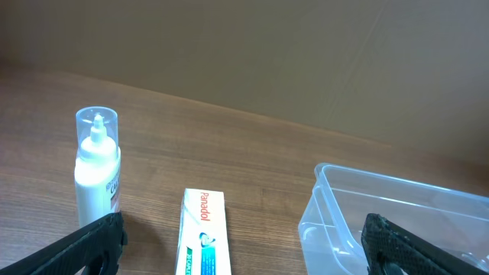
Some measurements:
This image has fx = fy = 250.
(1) how far the container located at (442, 213) from gripper fingers
Answer in centimetres. Say it as you would aloud.
Solution: thirty-seven centimetres
(2) I need to line up with the bottle. How far sideways, in centimetres? Say it as you would aloud.
Solution: left by twelve centimetres
(3) I need the approach-axis distance from the fingertips to the bottle. Answer in centimetres. Say it as you would aloud.
Solution: ten centimetres
